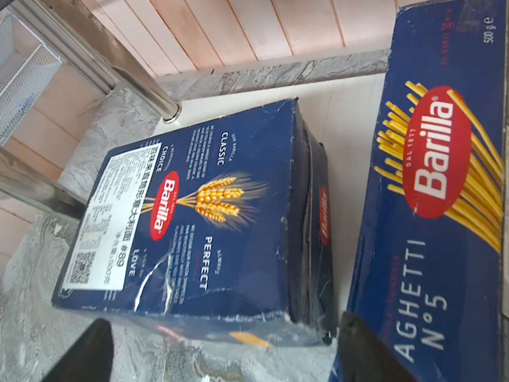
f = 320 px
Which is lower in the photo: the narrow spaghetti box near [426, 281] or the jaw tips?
The jaw tips.
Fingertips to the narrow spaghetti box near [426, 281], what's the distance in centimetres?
11.8 centimetres.
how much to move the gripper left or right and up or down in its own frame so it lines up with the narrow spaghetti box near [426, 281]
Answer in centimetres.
10.1 centimetres to the right, 3.5 centimetres down.
